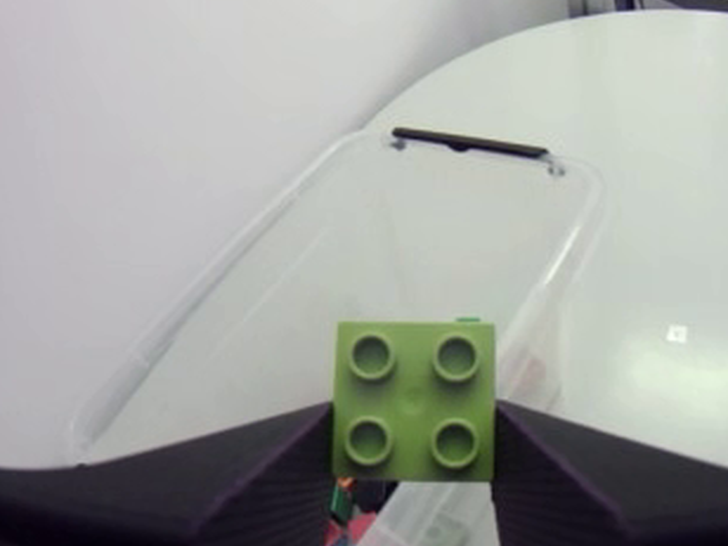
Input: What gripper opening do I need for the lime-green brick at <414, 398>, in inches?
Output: 1.2 inches
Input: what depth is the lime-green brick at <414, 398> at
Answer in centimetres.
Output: 10.0 centimetres
